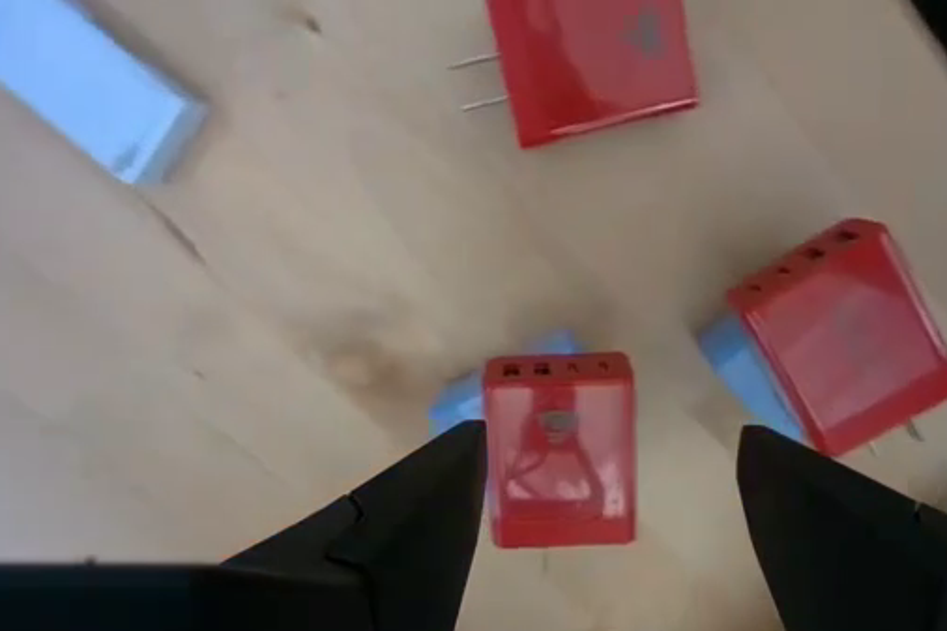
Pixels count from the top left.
### If this photo were flipped horizontally, would the lavender block at (81, 85) appear on the left or right side of the gripper?
Right.

### When the lavender block at (81, 85) is pulled away from the red charger block at (558, 450), which side of the lavender block at (81, 85) goes first, right or left?
Left.

